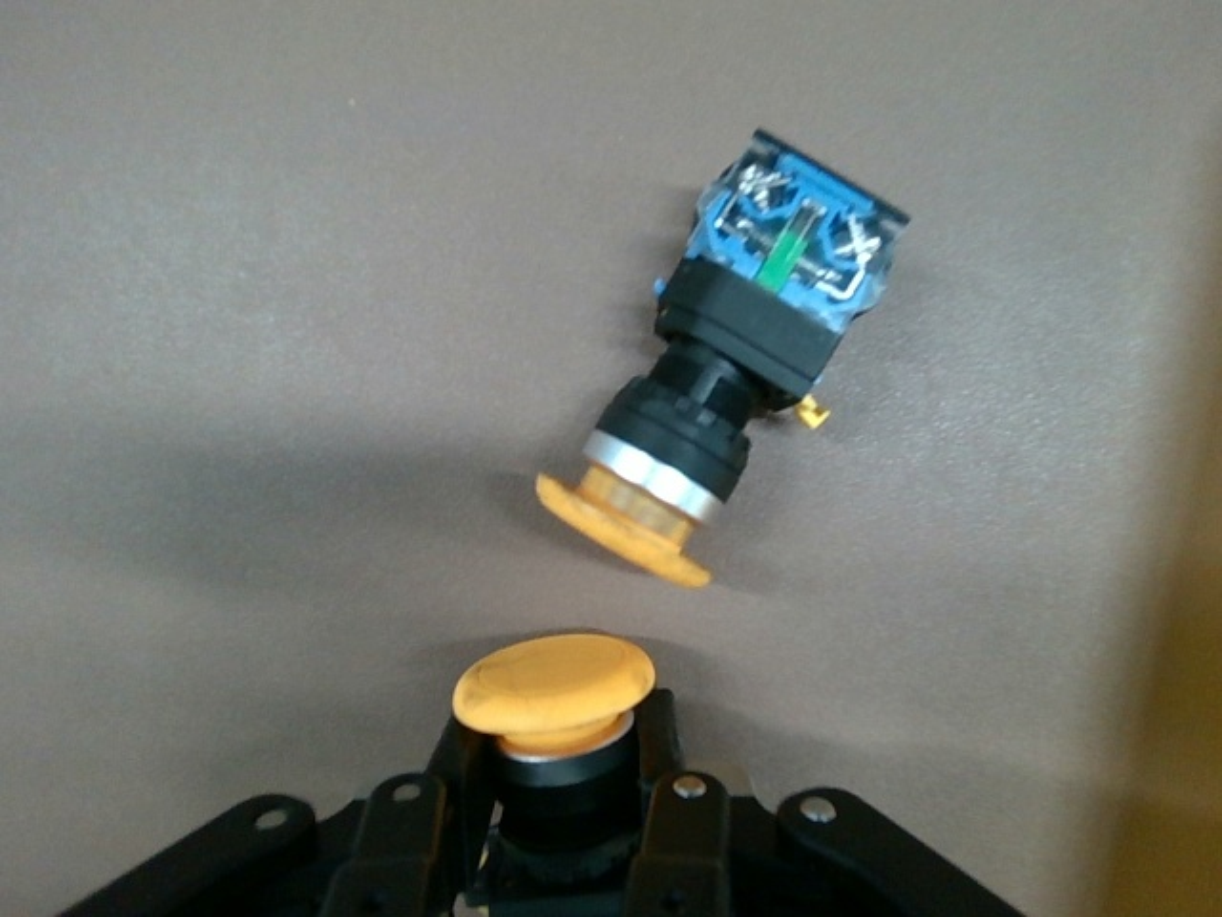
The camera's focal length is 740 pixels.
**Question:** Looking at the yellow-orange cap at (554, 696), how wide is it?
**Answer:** 0.036 meters

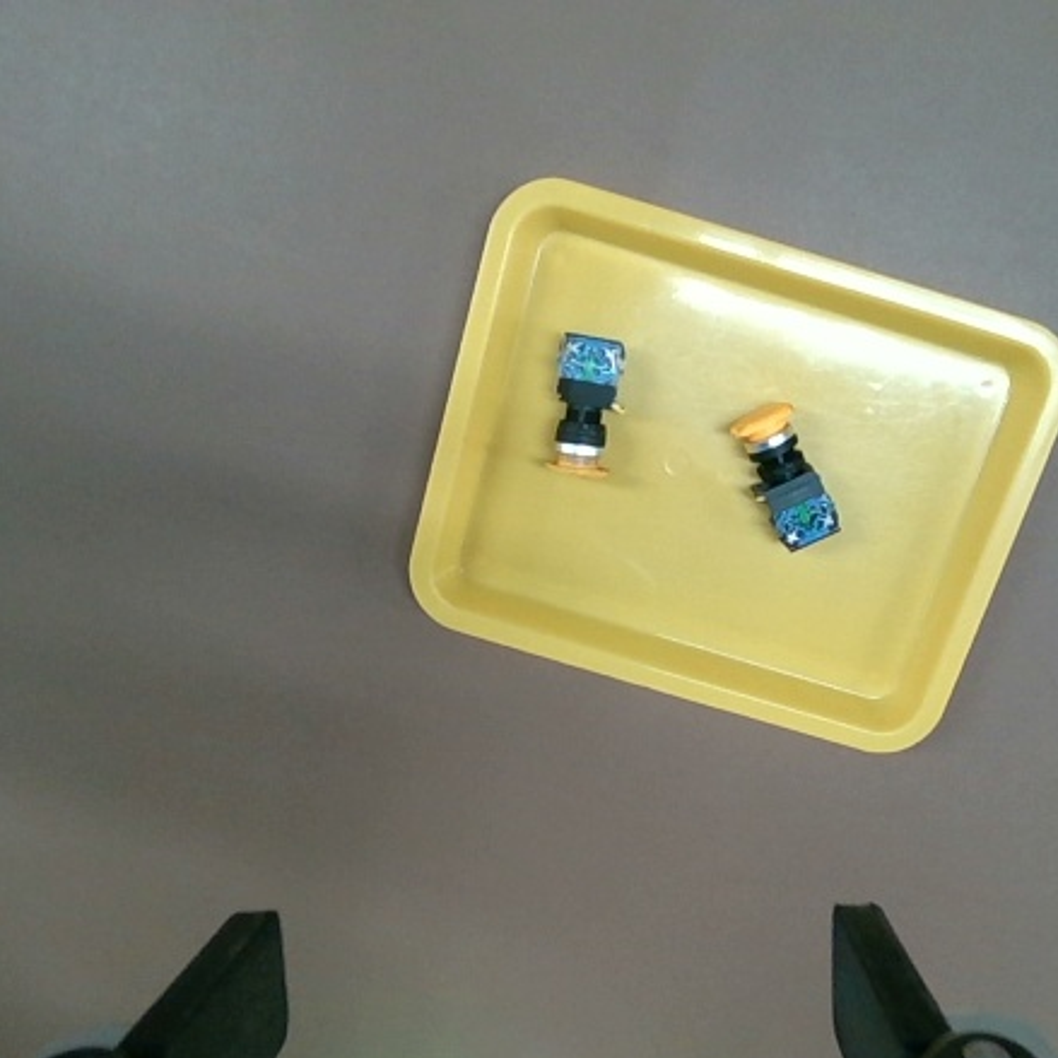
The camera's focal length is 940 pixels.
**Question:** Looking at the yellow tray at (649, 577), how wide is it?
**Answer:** 0.330 meters

